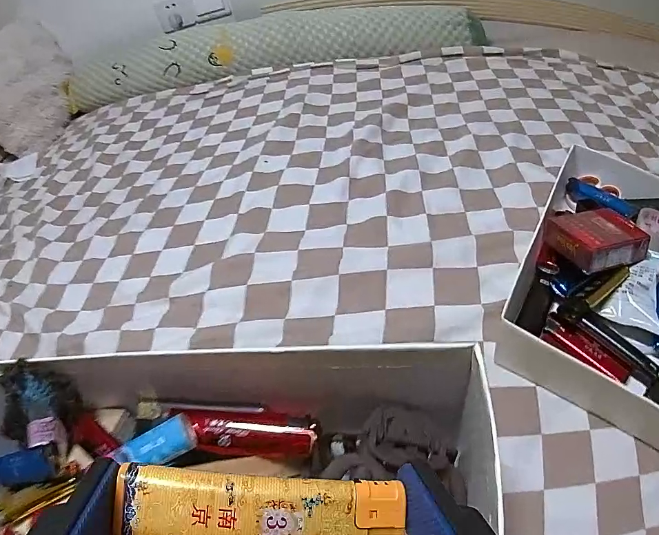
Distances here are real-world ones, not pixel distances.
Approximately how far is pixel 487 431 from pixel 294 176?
1.257ft

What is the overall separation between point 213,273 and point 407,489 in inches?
12.42

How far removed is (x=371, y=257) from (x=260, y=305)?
0.338ft

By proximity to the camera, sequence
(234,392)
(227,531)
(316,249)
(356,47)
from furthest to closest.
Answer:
(356,47)
(316,249)
(234,392)
(227,531)

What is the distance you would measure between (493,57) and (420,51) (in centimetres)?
13.5

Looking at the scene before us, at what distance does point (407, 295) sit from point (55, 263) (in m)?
0.423

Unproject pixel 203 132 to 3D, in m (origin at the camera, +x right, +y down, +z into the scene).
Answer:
(-0.189, -0.220, 0.631)

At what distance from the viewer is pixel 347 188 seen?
44.8cm

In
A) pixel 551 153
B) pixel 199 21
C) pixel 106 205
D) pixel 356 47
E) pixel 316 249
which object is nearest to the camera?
pixel 316 249

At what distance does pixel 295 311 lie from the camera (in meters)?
0.340

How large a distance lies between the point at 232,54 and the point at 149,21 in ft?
0.895

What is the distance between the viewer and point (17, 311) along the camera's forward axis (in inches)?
16.05

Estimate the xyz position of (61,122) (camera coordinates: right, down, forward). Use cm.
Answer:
(-58.4, -36.6, 79.4)

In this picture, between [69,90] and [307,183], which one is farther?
[69,90]

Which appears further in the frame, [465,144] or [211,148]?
[211,148]

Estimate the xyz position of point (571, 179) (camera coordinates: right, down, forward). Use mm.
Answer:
(253, -102, 388)

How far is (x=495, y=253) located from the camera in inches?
13.91

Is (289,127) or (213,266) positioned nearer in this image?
(213,266)

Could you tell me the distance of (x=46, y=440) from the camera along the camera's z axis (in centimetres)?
19.9

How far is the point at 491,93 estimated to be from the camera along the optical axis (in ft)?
1.918

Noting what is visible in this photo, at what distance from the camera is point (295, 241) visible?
396 mm

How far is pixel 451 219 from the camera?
0.391 meters

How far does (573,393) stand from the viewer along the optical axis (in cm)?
25.0
